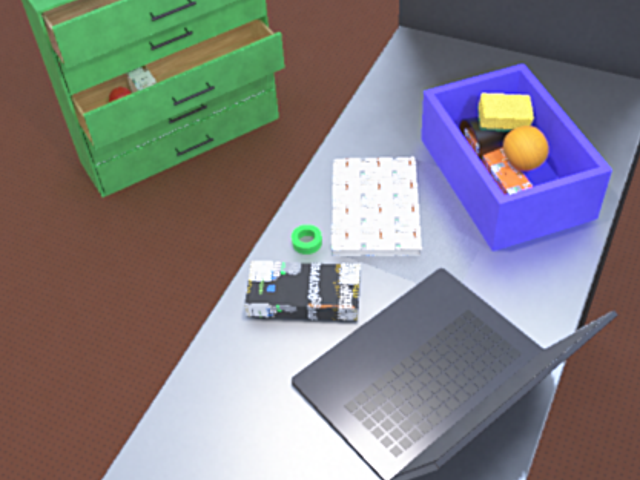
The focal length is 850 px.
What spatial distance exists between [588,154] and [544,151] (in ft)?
0.251

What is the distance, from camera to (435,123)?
5.084 feet

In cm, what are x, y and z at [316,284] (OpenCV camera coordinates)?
(-0.5, 7.3, 139.1)

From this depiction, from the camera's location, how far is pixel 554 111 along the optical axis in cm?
150.6

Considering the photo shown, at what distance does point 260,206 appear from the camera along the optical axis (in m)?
2.791

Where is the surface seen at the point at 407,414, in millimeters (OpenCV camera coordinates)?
(128, 256, 1257)

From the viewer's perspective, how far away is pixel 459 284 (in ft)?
4.616

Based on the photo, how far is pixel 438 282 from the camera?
141.1 centimetres

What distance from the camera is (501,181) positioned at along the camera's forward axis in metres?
1.514

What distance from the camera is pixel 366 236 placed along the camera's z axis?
4.833 feet

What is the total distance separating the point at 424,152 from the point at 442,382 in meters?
0.509

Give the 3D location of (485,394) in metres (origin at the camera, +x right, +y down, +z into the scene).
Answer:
(0.245, 0.229, 1.274)

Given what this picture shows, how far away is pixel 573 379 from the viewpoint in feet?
7.629

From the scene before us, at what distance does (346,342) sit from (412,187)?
1.139 feet

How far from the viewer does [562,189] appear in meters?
1.400
